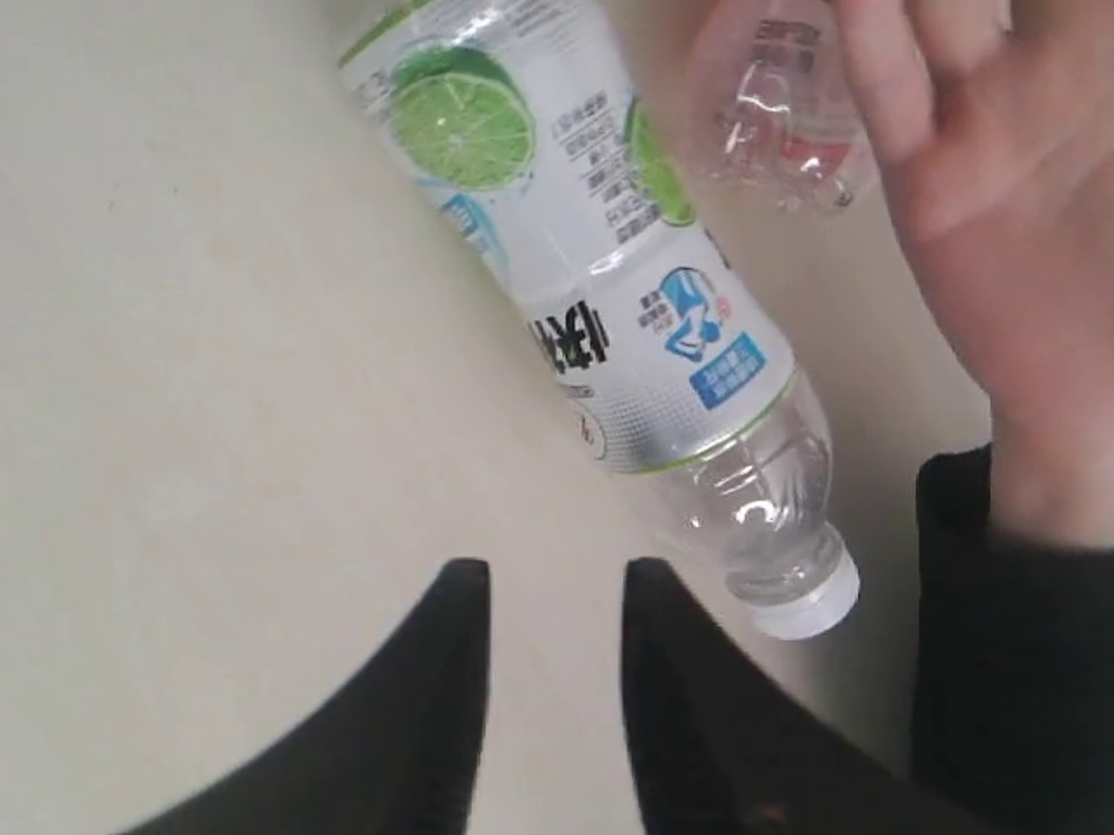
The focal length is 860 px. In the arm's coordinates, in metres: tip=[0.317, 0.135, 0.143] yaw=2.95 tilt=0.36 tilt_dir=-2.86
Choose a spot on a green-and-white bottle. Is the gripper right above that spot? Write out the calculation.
Green-and-white bottle: at (592, 294)
Where the gripper would land: (383, 391)
Offset right in the image ~ 0.045 m
Offset up in the image ~ 0.036 m
Image right, in the arm's axes = (cos(yaw), sin(yaw)) = (cos(2.95), sin(2.95)) = (-0.982, 0.190)
Image up, in the arm's axes = (-sin(yaw), cos(yaw)) = (-0.190, -0.982)
Move = offset right * image right + offset up * image up = 0.045 * (-0.982, 0.190) + 0.036 * (-0.190, -0.982) = (-0.051, -0.027) m
Goal = tip + move = (0.317, 0.135) + (-0.051, -0.027) = (0.266, 0.108) m
Distance to move = sqrt((-0.051)**2 + (-0.027)**2) = 0.058 m
Lined up (within 0.02 m)? 0.058 >= 0.02, so no
